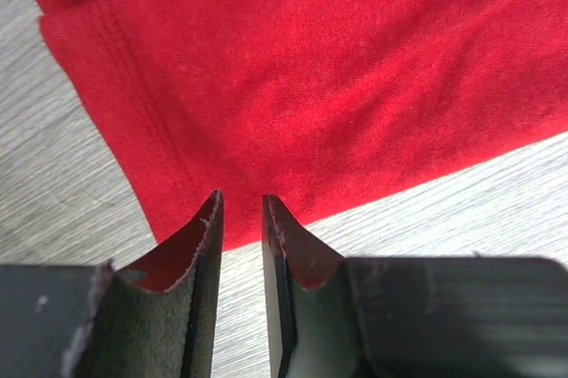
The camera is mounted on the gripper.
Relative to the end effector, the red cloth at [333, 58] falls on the right.
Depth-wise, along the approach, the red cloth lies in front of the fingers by 4 centimeters.
